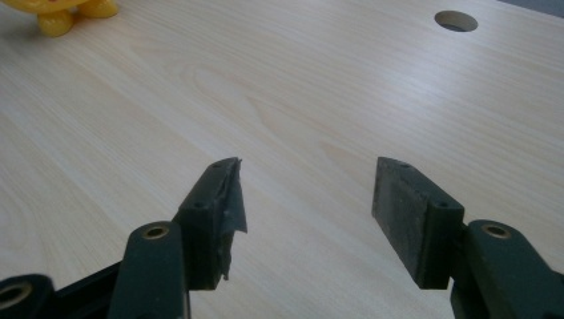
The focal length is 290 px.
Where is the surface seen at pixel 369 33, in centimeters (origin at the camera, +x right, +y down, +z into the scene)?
(10.0, -14.4, 33.0)

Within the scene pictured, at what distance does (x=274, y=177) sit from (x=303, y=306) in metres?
0.090

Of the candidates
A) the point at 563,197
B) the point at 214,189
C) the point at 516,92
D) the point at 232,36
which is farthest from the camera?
the point at 232,36

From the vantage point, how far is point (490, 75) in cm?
28.7

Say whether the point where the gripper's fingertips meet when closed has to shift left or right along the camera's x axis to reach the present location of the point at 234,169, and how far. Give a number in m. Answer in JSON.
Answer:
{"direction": "left", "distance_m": 0.024}

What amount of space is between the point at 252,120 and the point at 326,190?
9.1 cm

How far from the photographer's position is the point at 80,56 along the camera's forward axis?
0.306 meters

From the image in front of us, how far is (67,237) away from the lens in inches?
7.53

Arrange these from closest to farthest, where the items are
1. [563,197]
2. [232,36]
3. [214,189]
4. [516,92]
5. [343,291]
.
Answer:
[214,189] → [343,291] → [563,197] → [516,92] → [232,36]

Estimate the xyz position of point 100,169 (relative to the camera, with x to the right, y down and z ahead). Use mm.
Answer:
(-140, 8, 222)

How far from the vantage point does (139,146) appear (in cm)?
23.5

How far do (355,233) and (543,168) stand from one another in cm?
16.3

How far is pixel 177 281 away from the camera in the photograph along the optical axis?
0.175 feet

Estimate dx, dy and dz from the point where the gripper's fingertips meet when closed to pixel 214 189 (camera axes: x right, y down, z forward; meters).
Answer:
(-0.027, 0.002, -0.033)

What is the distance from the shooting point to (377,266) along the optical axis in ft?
0.592

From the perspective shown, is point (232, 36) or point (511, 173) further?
point (232, 36)

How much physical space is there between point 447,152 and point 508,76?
0.436 ft

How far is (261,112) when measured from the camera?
25.8 cm

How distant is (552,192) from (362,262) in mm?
156

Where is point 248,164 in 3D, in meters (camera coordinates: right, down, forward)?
(-0.026, 0.004, 0.226)

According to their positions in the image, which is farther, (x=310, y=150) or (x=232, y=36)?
(x=232, y=36)

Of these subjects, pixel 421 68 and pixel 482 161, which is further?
pixel 421 68

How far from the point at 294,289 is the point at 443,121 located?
0.625ft

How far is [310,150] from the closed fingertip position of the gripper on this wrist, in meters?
0.122

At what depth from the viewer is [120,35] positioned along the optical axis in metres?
0.329

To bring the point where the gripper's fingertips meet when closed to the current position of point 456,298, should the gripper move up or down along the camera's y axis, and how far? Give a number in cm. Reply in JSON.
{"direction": "down", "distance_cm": 2.7}

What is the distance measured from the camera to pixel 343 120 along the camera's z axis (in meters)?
0.252
